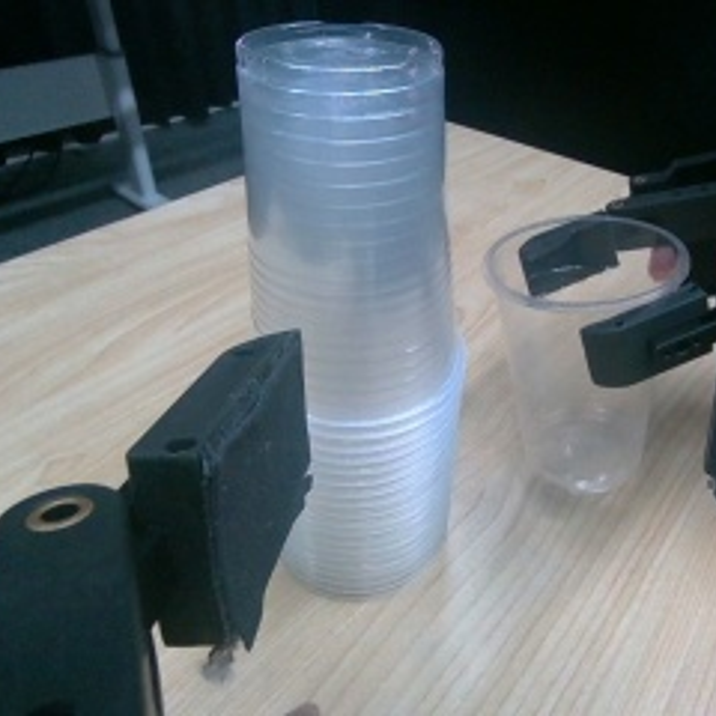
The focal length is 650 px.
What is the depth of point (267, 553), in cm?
8.5
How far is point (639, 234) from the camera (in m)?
0.247
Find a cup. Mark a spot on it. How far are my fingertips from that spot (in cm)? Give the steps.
Where the fingertips would meet: pixel (505, 401), depth ≈ 11.4 cm
Cup: pixel (583, 422), depth ≈ 23.5 cm
Ahead = object depth − fingertip depth = 23.5 − 11.4 = 12.1 cm
Right of the fingertips ≈ 3.8 cm
Down from the fingertips ≈ 1.5 cm
Straight-line distance = √(ahead² + right² + down²) = √(12.1² + 3.8² + 1.5²) = 12.8 cm
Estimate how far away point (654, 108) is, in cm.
99.3
